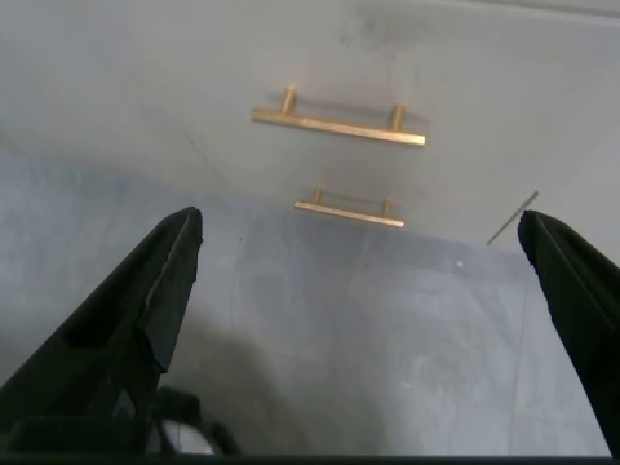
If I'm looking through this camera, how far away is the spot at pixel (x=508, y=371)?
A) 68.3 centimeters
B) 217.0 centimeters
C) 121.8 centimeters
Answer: A
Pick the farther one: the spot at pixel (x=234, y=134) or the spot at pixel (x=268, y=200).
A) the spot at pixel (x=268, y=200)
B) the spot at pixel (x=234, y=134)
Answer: A
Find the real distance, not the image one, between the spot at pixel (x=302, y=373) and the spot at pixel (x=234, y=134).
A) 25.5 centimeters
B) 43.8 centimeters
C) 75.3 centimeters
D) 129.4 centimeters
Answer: B
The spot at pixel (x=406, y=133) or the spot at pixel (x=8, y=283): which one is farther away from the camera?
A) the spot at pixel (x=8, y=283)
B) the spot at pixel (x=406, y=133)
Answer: A
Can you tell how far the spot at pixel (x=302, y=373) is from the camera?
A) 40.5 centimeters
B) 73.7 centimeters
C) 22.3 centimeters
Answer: B
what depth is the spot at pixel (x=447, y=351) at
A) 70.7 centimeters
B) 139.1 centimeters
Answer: A
